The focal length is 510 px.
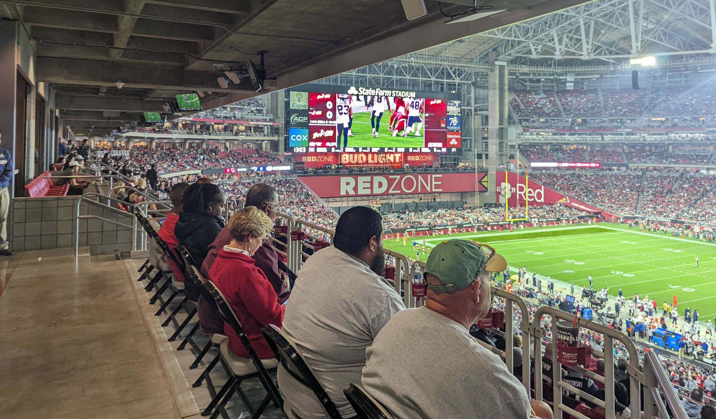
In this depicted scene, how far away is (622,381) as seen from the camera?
5105mm

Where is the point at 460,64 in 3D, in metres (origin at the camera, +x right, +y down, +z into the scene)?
(9.05, -12.87, 44.75)

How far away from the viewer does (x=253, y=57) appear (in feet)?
25.4

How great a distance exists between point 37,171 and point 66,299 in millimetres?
7831

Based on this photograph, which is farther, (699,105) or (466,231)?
(699,105)

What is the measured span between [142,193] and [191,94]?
4161 mm

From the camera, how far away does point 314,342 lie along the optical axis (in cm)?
191

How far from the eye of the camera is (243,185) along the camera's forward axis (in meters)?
38.9

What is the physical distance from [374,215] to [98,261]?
5.98 meters

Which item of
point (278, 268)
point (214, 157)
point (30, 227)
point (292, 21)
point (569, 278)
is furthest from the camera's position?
point (214, 157)

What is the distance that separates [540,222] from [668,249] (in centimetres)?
1046

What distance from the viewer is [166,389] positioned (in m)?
3.05

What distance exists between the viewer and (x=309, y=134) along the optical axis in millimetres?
38656

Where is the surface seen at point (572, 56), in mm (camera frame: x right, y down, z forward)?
(18115, -12923, 42562)

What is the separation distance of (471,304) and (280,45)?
6253 mm

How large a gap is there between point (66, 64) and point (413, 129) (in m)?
34.6

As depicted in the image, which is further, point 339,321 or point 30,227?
point 30,227

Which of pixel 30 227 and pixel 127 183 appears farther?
pixel 127 183

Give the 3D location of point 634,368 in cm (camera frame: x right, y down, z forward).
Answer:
(103, 59, 189)

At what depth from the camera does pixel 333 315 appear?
1.87m

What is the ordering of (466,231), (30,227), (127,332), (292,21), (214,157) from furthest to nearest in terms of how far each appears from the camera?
(214,157) > (466,231) > (30,227) > (292,21) > (127,332)

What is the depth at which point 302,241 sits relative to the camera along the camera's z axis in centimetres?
505

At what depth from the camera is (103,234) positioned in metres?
8.01
